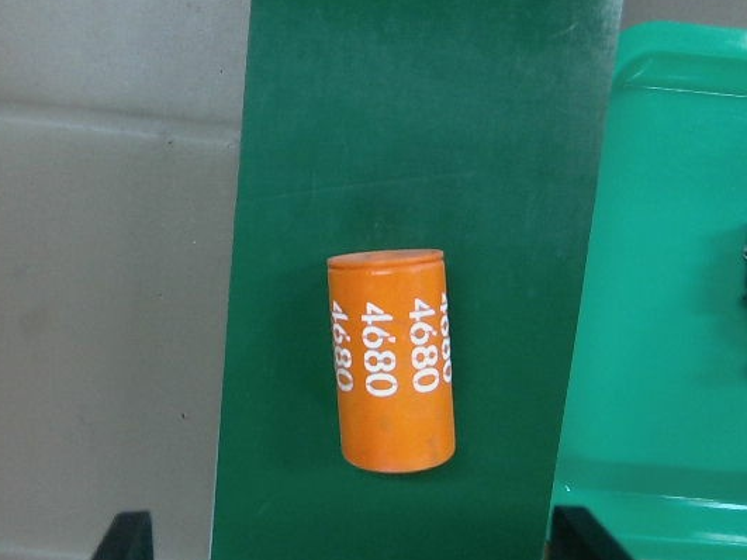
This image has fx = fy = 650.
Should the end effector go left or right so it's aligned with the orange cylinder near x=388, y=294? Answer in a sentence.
For alignment with the orange cylinder near x=388, y=294, the direction of travel is right.
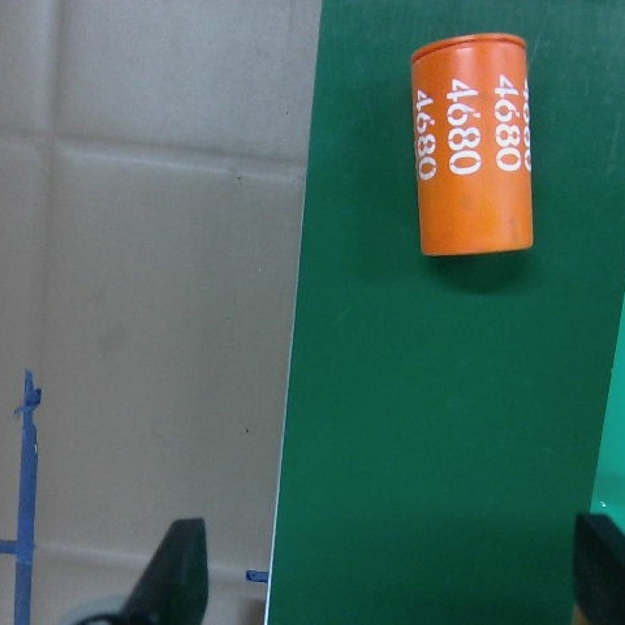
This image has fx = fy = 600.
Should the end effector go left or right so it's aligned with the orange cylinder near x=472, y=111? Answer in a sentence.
For alignment with the orange cylinder near x=472, y=111, the direction of travel is right.
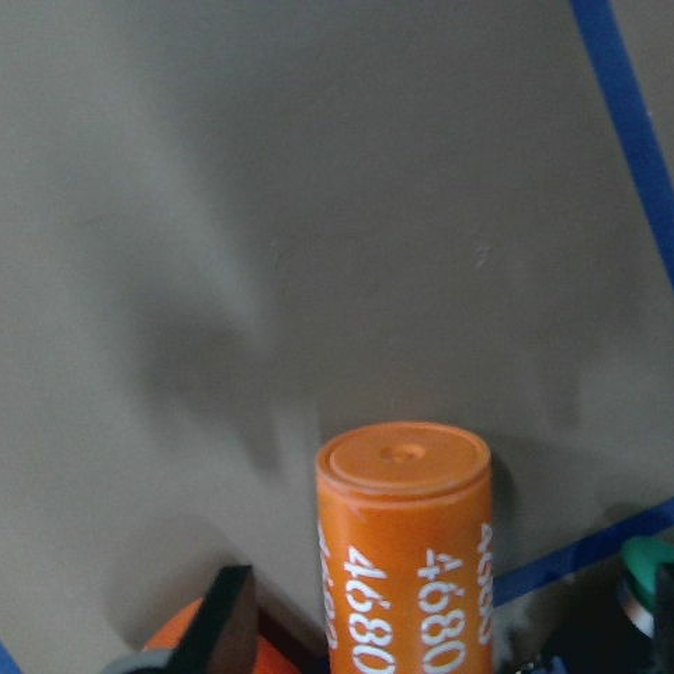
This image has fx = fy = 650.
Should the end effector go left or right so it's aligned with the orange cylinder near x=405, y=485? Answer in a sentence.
For alignment with the orange cylinder near x=405, y=485, the direction of travel is left.
